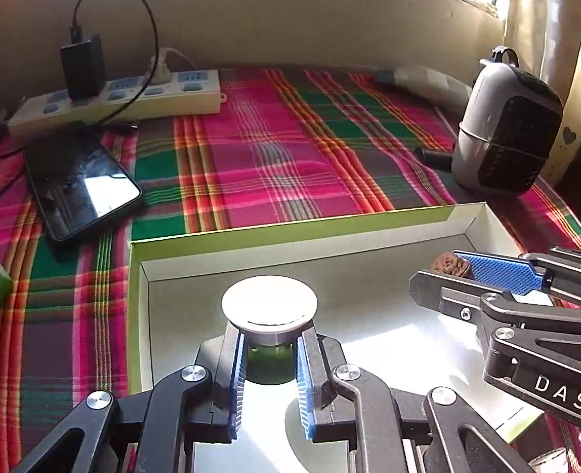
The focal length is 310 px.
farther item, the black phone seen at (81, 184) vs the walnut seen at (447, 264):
the black phone
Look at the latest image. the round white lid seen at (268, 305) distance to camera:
4.2 in
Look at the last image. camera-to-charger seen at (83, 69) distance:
9.3 in
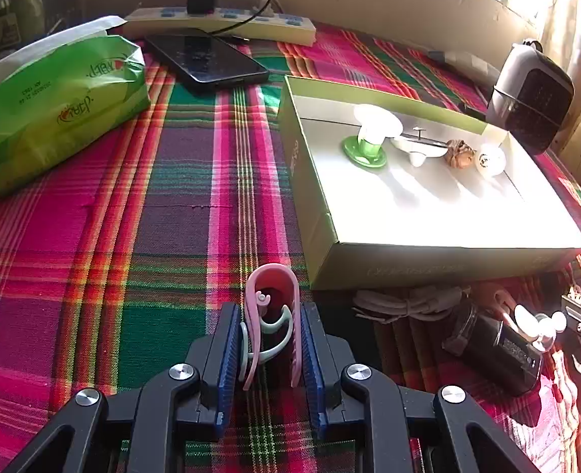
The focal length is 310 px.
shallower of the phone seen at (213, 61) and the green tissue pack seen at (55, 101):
the green tissue pack
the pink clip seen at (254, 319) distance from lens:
4.4 in
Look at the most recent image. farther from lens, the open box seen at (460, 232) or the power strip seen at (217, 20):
the power strip
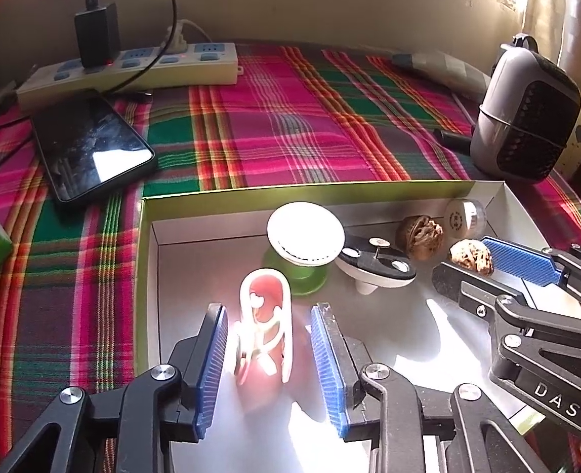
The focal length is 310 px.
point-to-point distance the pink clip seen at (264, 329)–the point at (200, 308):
1.5 in
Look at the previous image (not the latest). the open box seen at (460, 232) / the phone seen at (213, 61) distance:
10.1 in
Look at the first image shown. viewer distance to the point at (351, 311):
6.8 in
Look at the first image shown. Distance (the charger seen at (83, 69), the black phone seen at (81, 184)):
5.9 in
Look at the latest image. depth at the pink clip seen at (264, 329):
4.8 in
